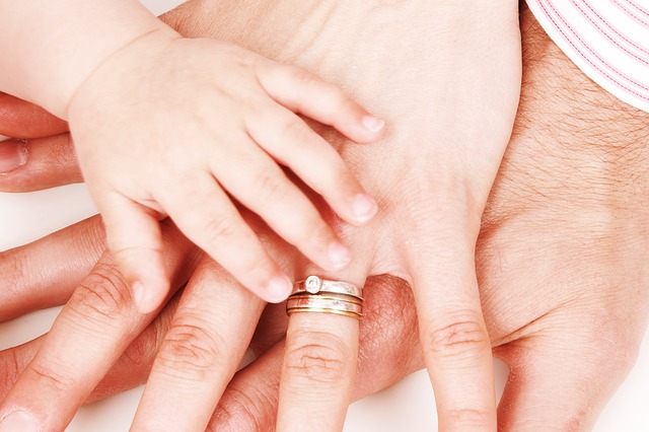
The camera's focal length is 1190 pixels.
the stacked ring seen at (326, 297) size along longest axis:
1.9 cm.
